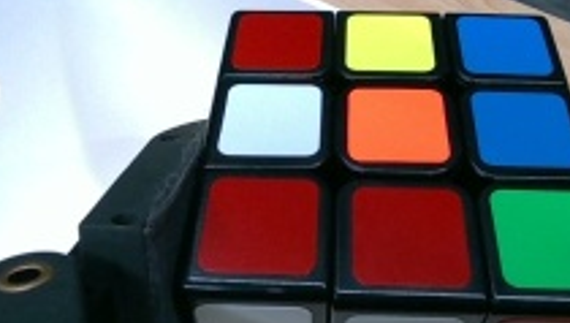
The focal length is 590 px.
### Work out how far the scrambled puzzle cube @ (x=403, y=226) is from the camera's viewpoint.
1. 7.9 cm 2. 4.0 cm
1

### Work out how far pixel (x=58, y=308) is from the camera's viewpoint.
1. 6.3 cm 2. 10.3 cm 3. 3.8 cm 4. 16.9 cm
1

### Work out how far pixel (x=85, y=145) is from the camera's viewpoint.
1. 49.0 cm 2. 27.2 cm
2

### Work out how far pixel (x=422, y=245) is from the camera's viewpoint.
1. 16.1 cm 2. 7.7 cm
2

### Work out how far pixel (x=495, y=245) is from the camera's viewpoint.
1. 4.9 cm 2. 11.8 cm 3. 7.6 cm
3

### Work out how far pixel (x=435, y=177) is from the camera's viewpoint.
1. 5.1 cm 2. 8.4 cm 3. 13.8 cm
2

